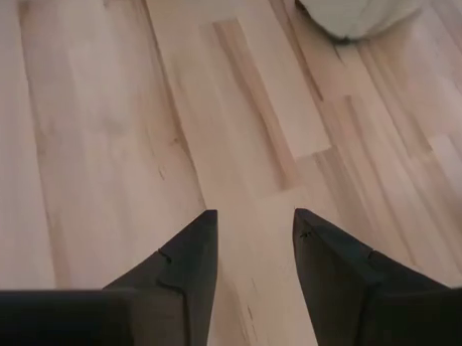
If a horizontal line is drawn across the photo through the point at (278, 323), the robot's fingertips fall above it.
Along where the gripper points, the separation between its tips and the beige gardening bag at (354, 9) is 0.222 m.
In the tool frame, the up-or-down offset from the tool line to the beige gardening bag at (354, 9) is 0.085 m up.
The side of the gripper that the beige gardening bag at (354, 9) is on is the right.
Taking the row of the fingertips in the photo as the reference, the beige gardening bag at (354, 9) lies above it.
